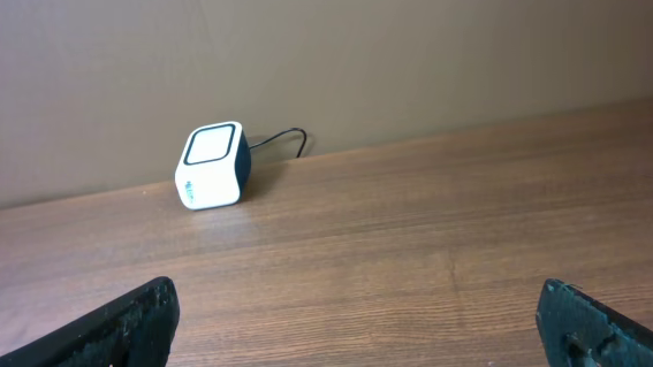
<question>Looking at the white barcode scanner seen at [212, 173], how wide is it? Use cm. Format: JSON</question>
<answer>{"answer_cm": 10.5}</answer>
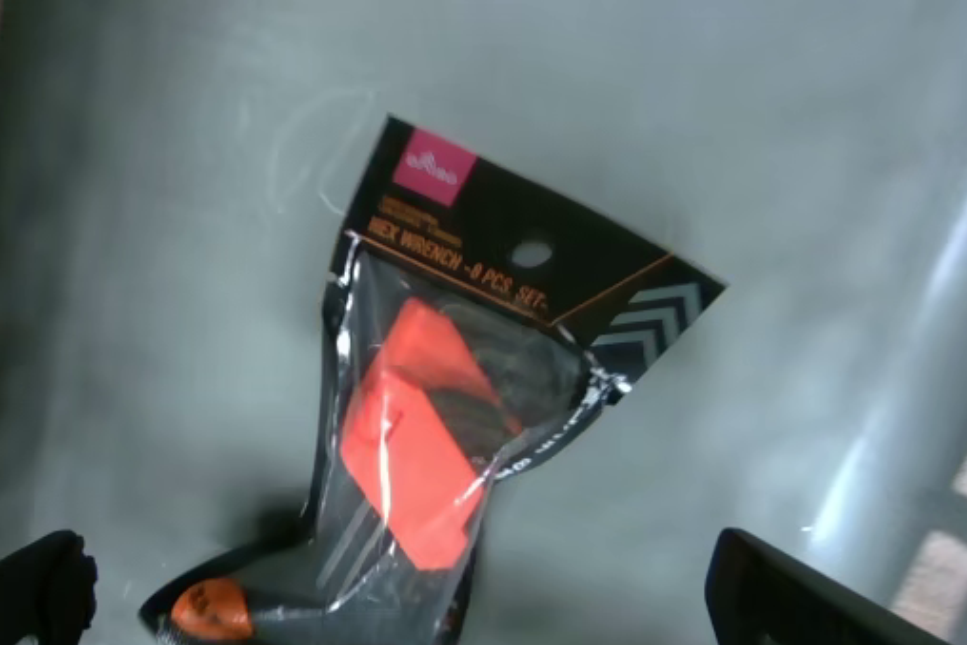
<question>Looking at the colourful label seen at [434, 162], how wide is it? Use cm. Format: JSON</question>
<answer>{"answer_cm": 1.5}</answer>
